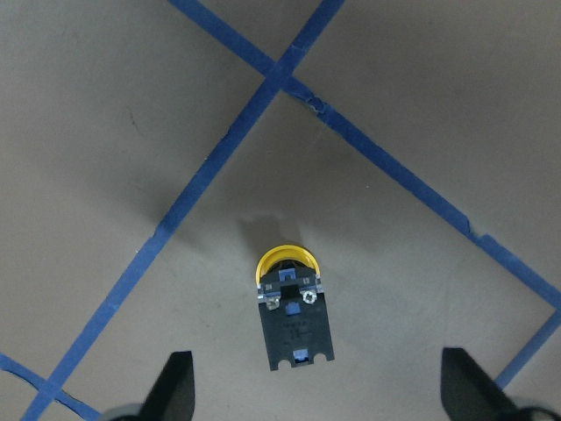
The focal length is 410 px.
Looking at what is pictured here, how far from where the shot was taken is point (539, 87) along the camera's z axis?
241 mm

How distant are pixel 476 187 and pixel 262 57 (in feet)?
0.494

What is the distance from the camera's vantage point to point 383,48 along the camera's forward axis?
0.233 metres

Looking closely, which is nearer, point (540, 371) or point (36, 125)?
point (36, 125)

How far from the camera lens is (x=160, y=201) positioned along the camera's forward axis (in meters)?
0.241

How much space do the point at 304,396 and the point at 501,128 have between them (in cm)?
21.0

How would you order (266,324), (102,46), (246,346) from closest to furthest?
(266,324) → (102,46) → (246,346)

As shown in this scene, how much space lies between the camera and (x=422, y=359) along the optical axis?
0.882ft

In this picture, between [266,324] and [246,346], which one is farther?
[246,346]

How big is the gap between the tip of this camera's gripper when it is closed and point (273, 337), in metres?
0.025

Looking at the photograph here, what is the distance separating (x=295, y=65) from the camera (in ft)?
0.759

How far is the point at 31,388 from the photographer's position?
25.8cm

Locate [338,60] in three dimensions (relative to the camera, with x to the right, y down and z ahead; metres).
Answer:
(0.032, -0.087, 0.232)

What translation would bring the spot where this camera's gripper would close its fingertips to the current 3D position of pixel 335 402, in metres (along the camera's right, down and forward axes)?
(0.022, 0.069, 0.111)

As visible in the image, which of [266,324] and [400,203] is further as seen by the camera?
[400,203]

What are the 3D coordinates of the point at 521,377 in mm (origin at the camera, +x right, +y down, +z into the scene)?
(162, 112, 275)

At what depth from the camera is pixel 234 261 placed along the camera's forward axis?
250mm

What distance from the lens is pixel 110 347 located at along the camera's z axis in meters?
0.256

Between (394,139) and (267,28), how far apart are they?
97 mm

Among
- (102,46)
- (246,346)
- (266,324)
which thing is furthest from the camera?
(246,346)

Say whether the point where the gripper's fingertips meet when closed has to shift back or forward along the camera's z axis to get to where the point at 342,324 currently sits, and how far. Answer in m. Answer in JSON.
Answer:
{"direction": "forward", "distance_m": 0.101}

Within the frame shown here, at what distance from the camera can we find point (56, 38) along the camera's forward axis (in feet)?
0.731

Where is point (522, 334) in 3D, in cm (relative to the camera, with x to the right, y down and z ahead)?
(15.9, 8.1, 26.9)

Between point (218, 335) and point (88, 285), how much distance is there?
0.280ft

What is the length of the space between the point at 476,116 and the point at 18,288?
11.61 inches

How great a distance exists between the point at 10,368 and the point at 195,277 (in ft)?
0.431

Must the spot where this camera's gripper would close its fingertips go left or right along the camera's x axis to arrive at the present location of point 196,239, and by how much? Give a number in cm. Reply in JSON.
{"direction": "left", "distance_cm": 6.5}
